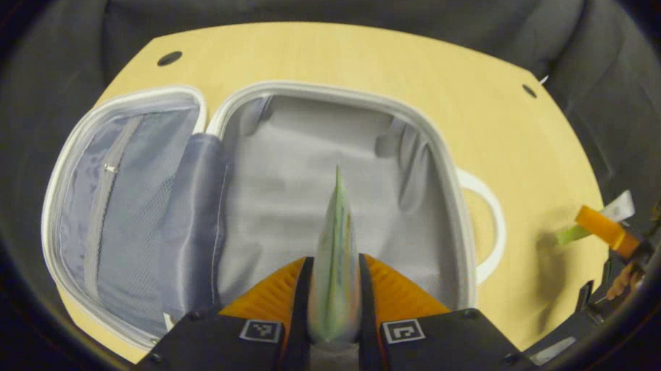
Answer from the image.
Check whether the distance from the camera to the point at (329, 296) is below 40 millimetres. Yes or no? no
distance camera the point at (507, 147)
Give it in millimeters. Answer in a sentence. In this image, the depth of the point at (507, 147) is roughly 315 millimetres.
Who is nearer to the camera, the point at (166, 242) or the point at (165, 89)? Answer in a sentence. Between the point at (166, 242) and the point at (165, 89), the one that comes first in depth is the point at (166, 242).
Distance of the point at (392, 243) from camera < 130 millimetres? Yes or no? no
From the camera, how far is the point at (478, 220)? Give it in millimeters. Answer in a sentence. The camera is separated from the point at (478, 220) by 249 millimetres.
